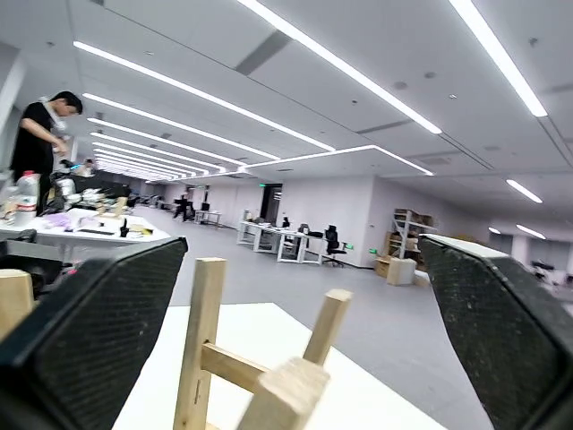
distance camera to the point at column 383, row 400: 50.6 cm
the point at column 547, row 296 distance from viewpoint: 5.6 cm
the point at column 445, row 312 z-depth: 8.2 cm
which farther the point at column 47, row 348 or the point at column 460, row 343: the point at column 460, row 343
distance between the point at column 547, row 296 and the point at column 489, row 365: 2.1 cm
